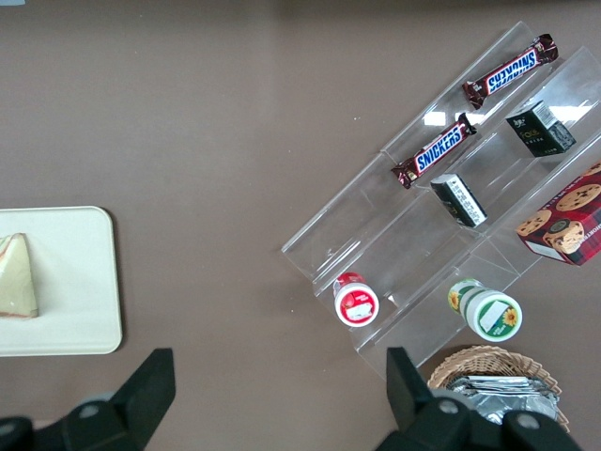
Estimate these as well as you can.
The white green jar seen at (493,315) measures 46 millimeters across.
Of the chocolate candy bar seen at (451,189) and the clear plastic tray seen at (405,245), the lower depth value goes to the chocolate candy bar.
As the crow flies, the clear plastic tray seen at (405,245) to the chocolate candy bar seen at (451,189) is 177 millimeters.
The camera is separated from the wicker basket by 625 millimeters.
